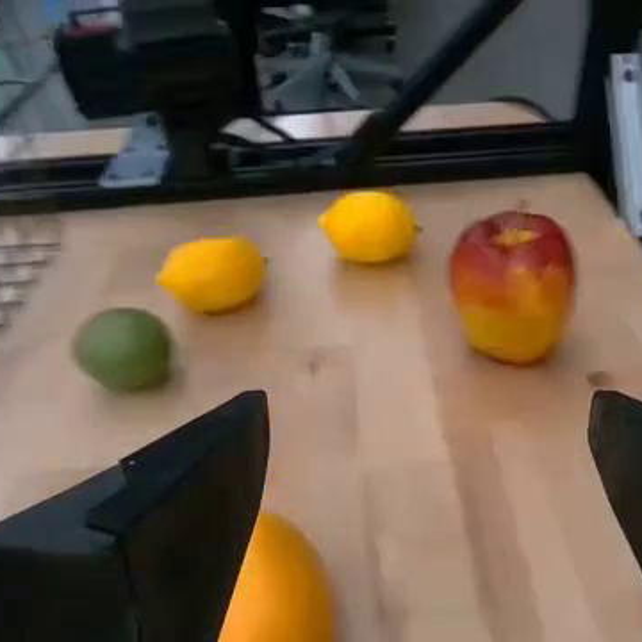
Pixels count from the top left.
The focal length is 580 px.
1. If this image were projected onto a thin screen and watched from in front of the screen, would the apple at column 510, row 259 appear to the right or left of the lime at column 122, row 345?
Right.
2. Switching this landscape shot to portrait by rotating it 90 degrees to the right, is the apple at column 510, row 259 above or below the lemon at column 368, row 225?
Below.
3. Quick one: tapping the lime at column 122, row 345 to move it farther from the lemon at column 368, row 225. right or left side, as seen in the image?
Right.
